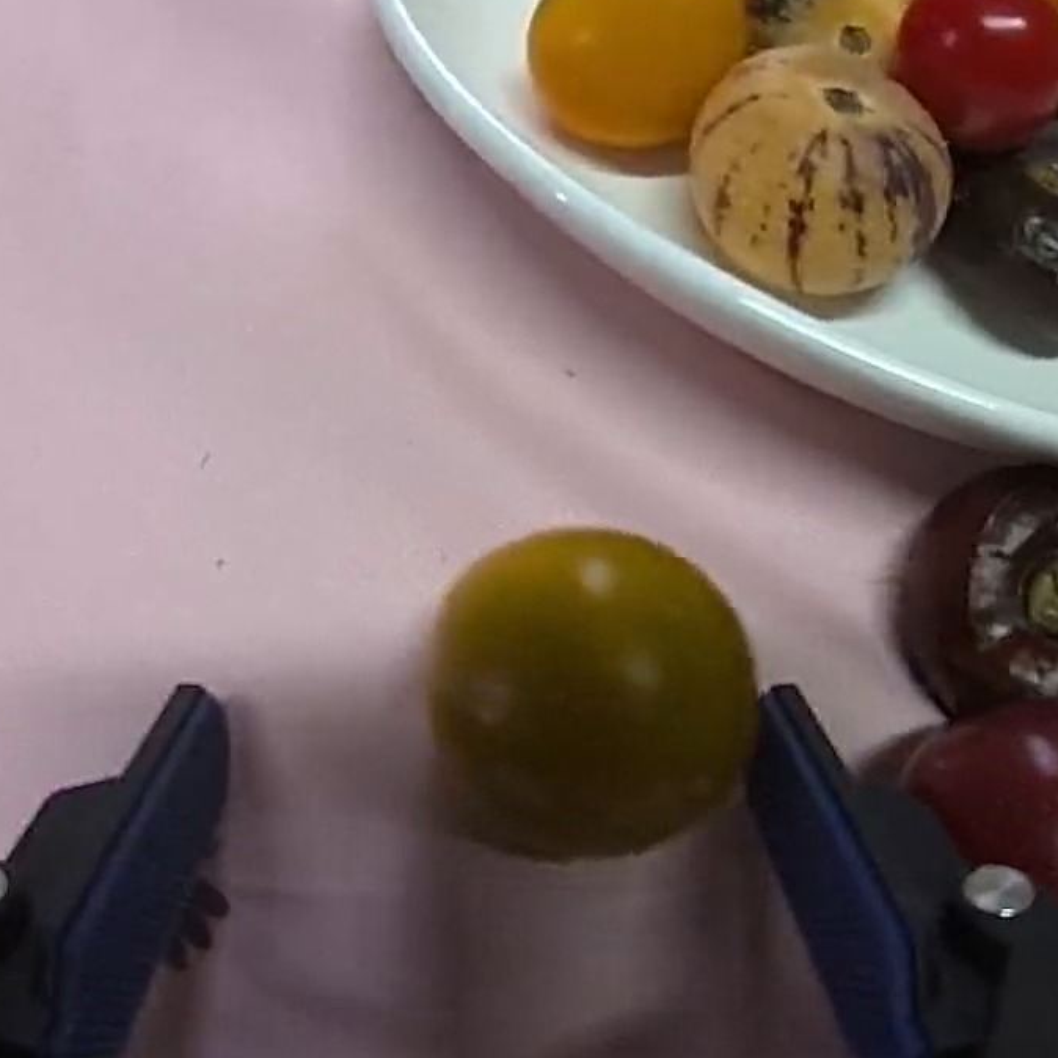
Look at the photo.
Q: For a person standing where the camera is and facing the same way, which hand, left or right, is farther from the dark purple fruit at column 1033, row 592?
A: Left.
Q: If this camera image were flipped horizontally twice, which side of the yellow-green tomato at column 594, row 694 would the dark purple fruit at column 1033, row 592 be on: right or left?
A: Right.
